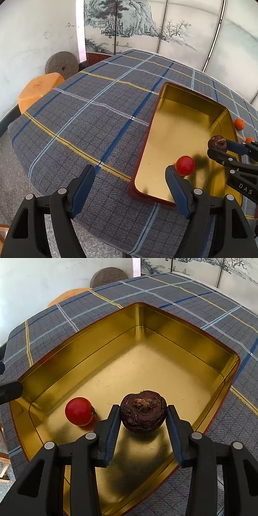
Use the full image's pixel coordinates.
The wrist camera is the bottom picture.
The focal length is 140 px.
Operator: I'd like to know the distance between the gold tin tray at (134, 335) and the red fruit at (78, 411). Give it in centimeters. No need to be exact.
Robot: 15 cm.
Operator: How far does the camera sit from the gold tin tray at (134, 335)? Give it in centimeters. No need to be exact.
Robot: 23 cm.
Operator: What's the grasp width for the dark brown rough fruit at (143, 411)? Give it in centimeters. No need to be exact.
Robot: 4 cm.
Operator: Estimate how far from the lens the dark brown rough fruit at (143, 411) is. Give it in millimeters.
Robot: 104 mm.
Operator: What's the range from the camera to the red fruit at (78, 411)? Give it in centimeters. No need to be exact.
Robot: 13 cm.
